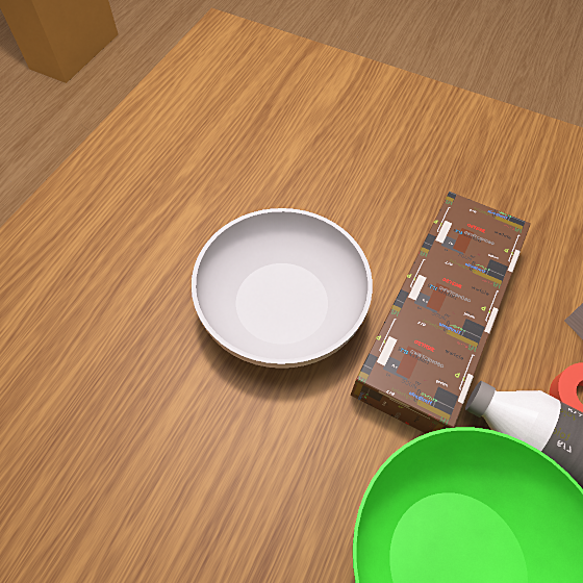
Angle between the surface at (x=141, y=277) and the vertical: 90 degrees
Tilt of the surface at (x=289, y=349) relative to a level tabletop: 30 degrees
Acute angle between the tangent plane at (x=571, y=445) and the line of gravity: 68 degrees
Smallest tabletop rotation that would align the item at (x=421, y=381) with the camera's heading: 26 degrees
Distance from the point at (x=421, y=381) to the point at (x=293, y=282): 173 millimetres
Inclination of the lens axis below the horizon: 60 degrees
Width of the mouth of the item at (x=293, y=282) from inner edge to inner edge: 166 millimetres
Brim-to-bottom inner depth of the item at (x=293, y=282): 46 millimetres
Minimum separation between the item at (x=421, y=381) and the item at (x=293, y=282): 18 millimetres
